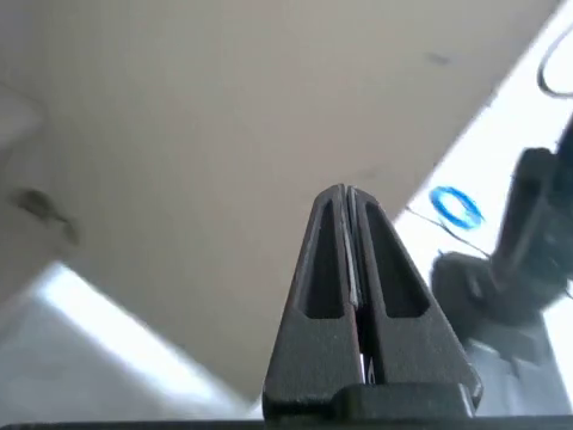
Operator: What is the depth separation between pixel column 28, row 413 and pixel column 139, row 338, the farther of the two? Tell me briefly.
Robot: Around 5.0 inches deeper.
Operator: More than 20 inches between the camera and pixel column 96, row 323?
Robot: Yes
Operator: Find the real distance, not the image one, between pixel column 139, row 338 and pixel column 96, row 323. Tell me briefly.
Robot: Around 2.9 inches, point to point.
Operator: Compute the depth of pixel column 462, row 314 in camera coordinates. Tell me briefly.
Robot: Depth: 14.9 inches.
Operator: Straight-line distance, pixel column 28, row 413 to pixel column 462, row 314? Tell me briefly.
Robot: 23.1 inches
